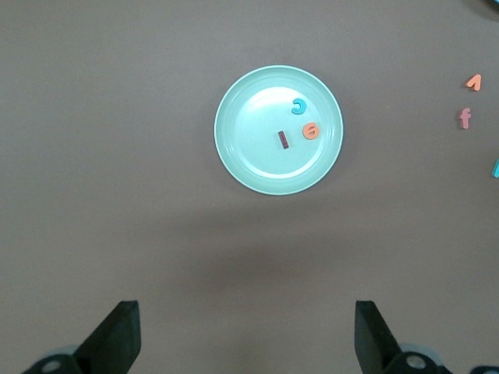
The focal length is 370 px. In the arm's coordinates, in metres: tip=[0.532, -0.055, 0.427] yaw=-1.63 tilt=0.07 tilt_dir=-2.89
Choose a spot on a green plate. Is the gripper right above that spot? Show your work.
Green plate: at (265, 151)
Where the gripper would land: (259, 167)
Offset right in the image ≈ 0.011 m
Offset up in the image ≈ 0.025 m
Image right, in the arm's axes = (cos(yaw), sin(yaw)) = (cos(-1.63), sin(-1.63)) = (-0.059, -0.998)
Image up, in the arm's axes = (-sin(yaw), cos(yaw)) = (0.998, -0.059)
Move = offset right × image right + offset up × image up = 0.011 × (-0.059, -0.998) + 0.025 × (0.998, -0.059) = (0.024, -0.012) m
New position = tip + move = (0.532, -0.055) + (0.024, -0.012) = (0.556, -0.067) m
Distance to move = √(0.024² + (-0.012)²) = 0.027 m
Lined up (within 0.02 m)? 0.027 ≥ 0.02, so no
